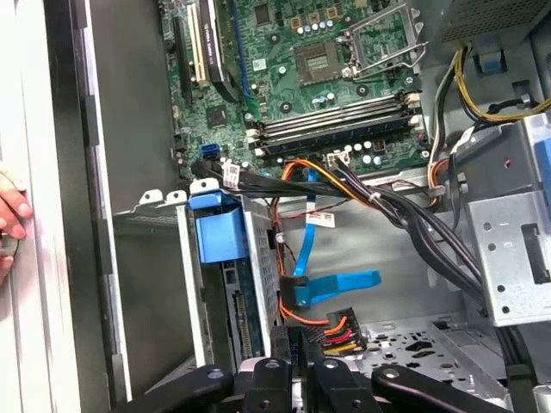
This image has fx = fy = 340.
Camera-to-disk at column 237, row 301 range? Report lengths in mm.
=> The depth of the disk at column 237, row 301 is 195 mm.
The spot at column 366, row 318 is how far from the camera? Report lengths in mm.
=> The spot at column 366, row 318 is at a depth of 329 mm.
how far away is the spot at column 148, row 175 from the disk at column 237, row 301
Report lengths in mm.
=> Going straight from the disk at column 237, row 301 to the spot at column 148, row 175 covers 147 mm.
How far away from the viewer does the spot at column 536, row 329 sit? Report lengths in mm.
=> The z-distance from the camera to the spot at column 536, row 329 is 182 mm.
